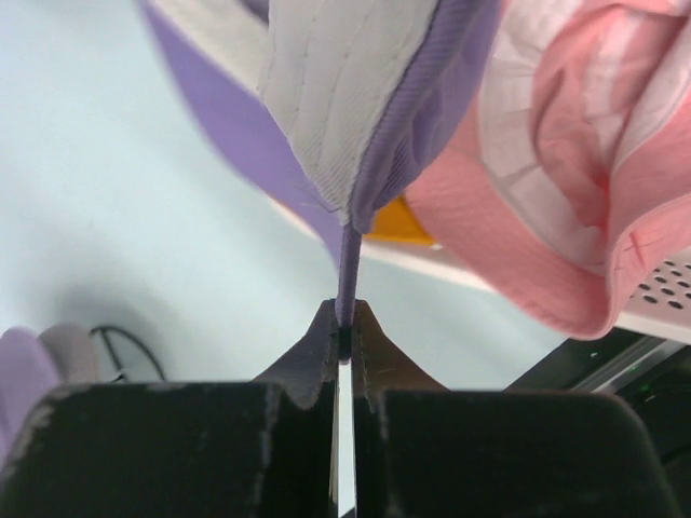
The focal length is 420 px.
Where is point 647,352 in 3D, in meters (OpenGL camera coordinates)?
(0.214, -0.072, -0.298)

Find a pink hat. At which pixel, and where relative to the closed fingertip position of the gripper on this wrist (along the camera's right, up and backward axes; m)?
(561, 162), offset (0.134, 0.073, -0.113)

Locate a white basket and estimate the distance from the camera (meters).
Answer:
(669, 292), 0.231 meters

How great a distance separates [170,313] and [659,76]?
46.4 centimetres

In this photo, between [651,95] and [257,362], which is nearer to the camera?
[651,95]

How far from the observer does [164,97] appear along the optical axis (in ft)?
1.289

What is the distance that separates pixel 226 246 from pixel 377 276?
15.4 cm

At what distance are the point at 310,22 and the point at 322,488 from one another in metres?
0.088

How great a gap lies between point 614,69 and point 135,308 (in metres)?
0.495

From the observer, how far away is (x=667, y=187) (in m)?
0.219

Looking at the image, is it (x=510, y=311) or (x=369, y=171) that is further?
(x=510, y=311)

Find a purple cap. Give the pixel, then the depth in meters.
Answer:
(356, 87), 0.086 meters

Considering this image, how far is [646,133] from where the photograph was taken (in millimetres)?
235

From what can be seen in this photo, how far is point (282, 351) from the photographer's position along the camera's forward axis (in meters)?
0.424

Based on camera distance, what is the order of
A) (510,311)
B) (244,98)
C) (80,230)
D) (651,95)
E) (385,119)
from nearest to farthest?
1. (385,119)
2. (244,98)
3. (651,95)
4. (510,311)
5. (80,230)

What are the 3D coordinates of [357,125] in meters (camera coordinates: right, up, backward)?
(0.002, 0.027, -0.089)

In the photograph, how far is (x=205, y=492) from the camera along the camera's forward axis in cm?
3.0

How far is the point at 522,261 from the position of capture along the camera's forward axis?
0.789ft

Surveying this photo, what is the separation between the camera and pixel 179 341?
0.474 m

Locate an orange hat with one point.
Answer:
(400,221)

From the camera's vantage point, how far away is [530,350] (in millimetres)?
334
